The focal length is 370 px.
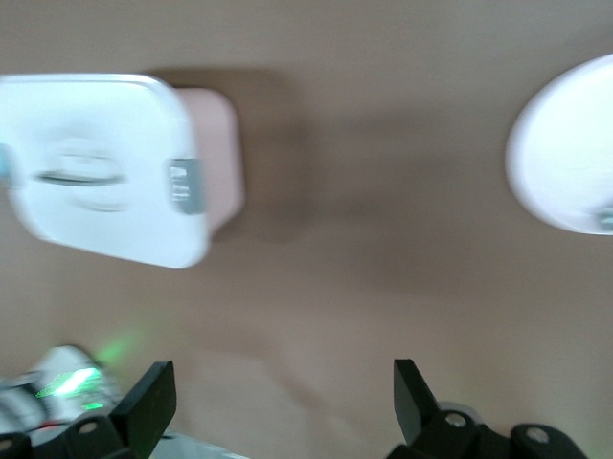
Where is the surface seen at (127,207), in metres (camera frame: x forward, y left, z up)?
(0.468, 0.230, 0.031)

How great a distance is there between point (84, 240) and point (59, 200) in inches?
2.53

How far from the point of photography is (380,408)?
65.6cm

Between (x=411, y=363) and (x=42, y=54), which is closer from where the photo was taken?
(x=411, y=363)

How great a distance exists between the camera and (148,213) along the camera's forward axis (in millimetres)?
458

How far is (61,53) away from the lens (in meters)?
0.61

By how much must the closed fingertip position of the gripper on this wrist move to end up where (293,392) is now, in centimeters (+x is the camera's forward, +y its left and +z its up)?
(56.1, 1.9, -25.8)

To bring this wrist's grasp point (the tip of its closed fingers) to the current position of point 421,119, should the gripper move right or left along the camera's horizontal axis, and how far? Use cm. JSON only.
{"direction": "right", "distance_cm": 14.6}

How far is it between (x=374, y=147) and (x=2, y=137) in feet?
1.65

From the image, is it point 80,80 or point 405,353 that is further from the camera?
point 405,353

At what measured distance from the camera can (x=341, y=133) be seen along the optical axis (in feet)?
1.59

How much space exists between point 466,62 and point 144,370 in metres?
0.93

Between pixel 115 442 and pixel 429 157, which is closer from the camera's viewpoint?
pixel 115 442

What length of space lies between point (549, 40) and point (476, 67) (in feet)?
0.22

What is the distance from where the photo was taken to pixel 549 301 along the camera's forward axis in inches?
18.47

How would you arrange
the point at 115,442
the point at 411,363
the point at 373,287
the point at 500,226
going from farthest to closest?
1. the point at 373,287
2. the point at 500,226
3. the point at 411,363
4. the point at 115,442

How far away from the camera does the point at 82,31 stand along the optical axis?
1.881 ft

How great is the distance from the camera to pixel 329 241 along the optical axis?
55.7cm

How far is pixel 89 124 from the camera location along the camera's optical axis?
438 millimetres

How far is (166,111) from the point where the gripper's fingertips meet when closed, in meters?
0.32

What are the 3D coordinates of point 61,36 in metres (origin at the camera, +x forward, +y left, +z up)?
(0.593, 0.399, 0.314)

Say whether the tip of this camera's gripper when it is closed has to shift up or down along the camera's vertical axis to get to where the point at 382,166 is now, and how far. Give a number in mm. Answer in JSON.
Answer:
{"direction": "up", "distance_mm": 143}

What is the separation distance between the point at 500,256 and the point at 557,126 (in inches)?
6.54

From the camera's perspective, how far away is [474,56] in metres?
0.40

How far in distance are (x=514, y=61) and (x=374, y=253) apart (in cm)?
28.7

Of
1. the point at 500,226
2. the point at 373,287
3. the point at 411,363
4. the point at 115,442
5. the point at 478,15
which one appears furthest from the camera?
the point at 373,287

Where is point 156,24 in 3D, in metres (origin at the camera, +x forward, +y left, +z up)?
(0.521, 0.216, 0.294)
